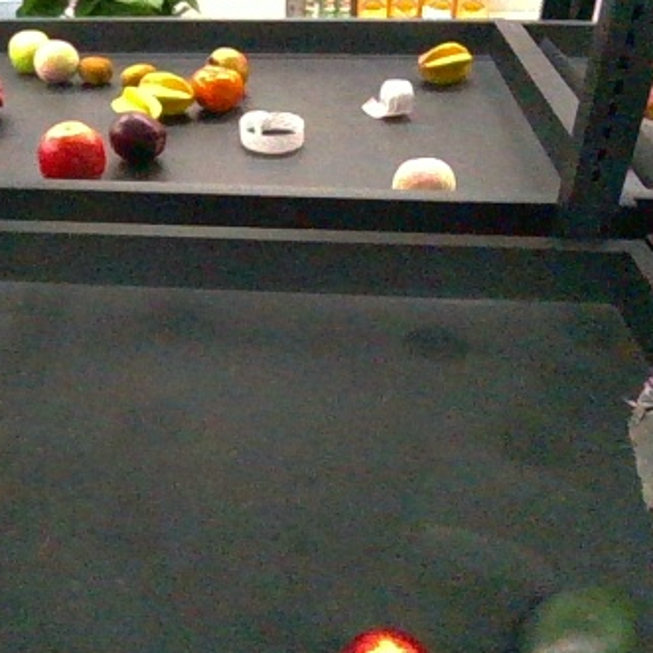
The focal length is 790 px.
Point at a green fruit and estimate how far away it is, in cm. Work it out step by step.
Pixel: (577, 642)
Edge pixels: (521, 637), (634, 637)
Size in the image = 634 − 521 = 113 px
Real size ≈ 6.5 cm
Distance = focal length × real size / size in the image = 790 × 6.5 / 113 = 45.4 cm
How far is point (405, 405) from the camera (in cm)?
71.7
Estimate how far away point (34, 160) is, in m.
1.173
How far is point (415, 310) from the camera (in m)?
0.830
